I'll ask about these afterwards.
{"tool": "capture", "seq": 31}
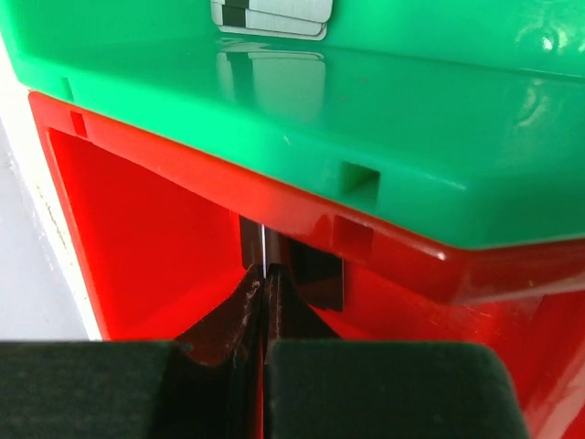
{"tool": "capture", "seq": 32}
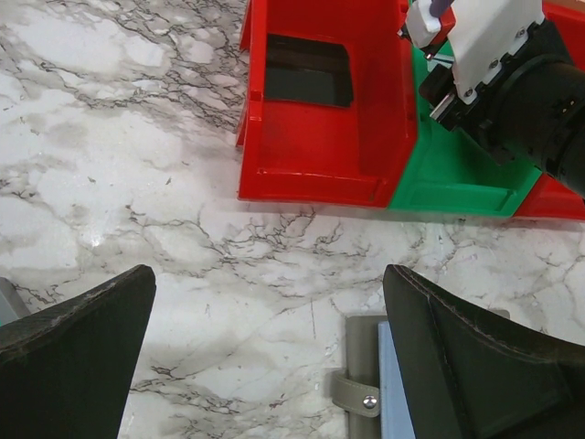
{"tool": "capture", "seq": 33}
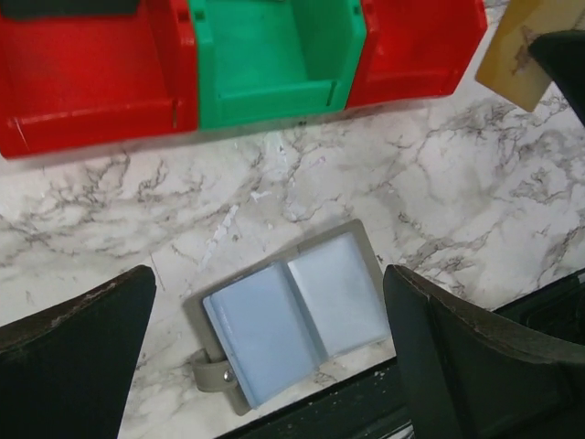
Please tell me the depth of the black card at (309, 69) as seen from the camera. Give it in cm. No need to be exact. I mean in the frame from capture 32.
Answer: 35
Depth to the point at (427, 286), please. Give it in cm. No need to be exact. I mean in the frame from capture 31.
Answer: 6
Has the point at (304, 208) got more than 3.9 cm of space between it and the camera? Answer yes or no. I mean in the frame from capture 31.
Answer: Yes.
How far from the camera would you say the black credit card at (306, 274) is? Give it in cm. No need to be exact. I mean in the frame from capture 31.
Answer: 18
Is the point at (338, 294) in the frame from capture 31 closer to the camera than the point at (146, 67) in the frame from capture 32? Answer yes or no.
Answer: Yes.
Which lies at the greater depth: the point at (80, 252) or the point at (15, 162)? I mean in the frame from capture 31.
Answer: point at (15, 162)
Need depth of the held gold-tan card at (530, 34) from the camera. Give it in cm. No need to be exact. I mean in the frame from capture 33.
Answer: 27
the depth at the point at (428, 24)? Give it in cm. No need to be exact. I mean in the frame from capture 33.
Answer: 35
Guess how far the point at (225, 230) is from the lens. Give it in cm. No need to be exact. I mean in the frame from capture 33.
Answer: 31
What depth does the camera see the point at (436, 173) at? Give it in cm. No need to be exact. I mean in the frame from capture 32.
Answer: 37
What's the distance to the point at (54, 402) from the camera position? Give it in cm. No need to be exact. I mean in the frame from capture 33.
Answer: 8
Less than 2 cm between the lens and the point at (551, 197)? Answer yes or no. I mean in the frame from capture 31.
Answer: No.
